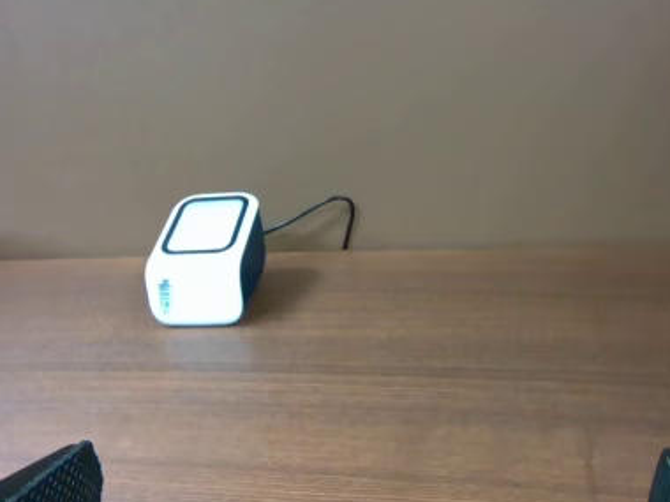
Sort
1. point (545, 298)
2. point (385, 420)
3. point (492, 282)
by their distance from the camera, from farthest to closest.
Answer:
1. point (492, 282)
2. point (545, 298)
3. point (385, 420)

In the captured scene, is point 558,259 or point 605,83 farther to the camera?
point 558,259

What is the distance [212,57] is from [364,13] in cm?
16.2

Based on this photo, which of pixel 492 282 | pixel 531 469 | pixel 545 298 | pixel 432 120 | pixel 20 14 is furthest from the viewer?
pixel 20 14

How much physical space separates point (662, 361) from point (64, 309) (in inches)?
21.72

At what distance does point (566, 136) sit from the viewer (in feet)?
1.818

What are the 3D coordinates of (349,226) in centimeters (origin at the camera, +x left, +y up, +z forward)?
(-1.9, 2.8, 64.6)

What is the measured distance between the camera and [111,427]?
415mm

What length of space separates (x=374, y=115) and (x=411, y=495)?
15.17 inches

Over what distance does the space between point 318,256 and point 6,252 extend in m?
0.419

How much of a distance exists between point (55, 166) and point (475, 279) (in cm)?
49.8

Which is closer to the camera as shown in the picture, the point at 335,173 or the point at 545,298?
the point at 545,298

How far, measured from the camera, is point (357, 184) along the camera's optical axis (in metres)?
0.622

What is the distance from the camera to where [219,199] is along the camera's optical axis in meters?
0.586

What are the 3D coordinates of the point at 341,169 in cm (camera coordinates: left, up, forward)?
(-0.8, 8.7, 61.9)

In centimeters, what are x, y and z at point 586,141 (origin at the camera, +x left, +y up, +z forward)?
(-25.0, 10.9, 55.3)

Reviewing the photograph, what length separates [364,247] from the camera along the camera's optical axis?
2.142 ft

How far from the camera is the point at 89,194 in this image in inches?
27.44

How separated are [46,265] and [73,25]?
0.285 metres

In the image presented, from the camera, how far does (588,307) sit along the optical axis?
47.4 cm

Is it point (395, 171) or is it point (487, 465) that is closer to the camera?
point (487, 465)

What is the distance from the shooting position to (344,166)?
0.617 m

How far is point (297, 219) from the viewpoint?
656 mm
